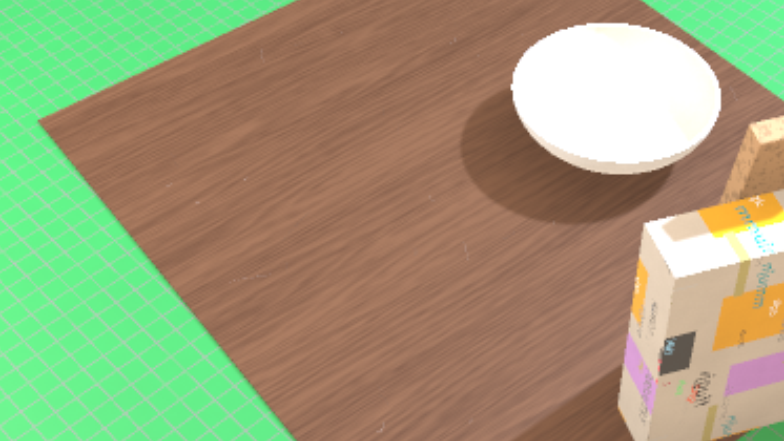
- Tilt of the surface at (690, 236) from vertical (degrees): 90
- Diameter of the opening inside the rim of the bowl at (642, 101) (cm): 11.3
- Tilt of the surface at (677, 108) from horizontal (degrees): 40
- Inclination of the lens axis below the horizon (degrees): 48
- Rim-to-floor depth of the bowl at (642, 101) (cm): 2.9
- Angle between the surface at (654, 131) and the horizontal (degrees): 0
